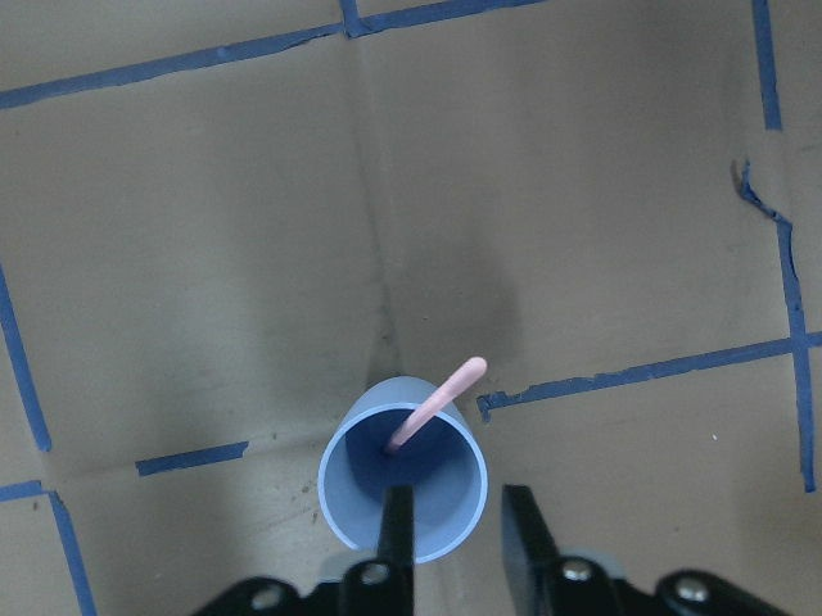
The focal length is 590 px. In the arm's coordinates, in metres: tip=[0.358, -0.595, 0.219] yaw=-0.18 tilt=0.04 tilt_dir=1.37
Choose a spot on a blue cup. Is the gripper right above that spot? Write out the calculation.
Blue cup: pixel (441, 461)
Going straight down, the gripper lands at: (440, 419)
Gap right in the picture ≈ 0.003 m
Gap up in the picture ≈ -0.046 m
Picture right, in the arm's axes = (cos(yaw), sin(yaw)) = (cos(-0.18), sin(-0.18)) = (0.984, -0.179)
Picture up, in the arm's axes = (-sin(yaw), cos(yaw)) = (0.179, 0.984)
Move = gap right × picture right + gap up × picture up = 0.003 × (0.984, -0.179) + (-0.046) × (0.179, 0.984) = (-0.005, -0.046) m
Target = tip + move = (0.358, -0.595) + (-0.005, -0.046) = (0.353, -0.641) m
Distance to move = √((-0.005)² + (-0.046)²) = 0.046 m
Lined up (within 0.02 m)? 0.046 ≥ 0.02, so no
